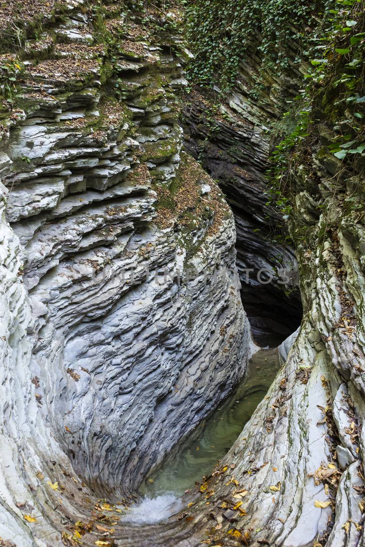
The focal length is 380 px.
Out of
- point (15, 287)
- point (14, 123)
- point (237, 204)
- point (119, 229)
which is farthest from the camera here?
point (237, 204)

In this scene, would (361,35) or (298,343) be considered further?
(298,343)

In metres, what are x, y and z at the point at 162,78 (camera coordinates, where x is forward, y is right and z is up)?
(10.24, -0.53, 5.27)

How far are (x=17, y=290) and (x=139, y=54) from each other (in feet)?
23.3

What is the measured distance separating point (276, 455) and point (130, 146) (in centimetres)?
664

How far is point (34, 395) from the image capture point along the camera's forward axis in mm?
4980

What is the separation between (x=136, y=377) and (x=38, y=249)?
3.36 m

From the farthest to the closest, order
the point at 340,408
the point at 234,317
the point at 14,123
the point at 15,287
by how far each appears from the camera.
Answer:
1. the point at 234,317
2. the point at 14,123
3. the point at 15,287
4. the point at 340,408

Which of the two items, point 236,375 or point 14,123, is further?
point 236,375

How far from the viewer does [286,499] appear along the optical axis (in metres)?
4.08

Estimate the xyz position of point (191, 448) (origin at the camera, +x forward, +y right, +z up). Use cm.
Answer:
(991, 24, -456)

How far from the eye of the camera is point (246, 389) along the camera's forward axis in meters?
12.7

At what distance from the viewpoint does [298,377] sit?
570cm

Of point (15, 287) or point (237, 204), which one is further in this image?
point (237, 204)

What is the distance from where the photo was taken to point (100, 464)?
21.5ft

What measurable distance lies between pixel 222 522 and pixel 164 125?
8973mm

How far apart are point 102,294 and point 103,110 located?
3983mm

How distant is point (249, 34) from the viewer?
13436 millimetres

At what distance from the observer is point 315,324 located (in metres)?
5.85

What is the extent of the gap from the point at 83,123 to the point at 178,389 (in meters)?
6.31

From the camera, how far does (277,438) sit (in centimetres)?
505

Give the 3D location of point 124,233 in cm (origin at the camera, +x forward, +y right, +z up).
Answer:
(831, -126, 88)

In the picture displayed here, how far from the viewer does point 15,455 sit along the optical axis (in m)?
3.66
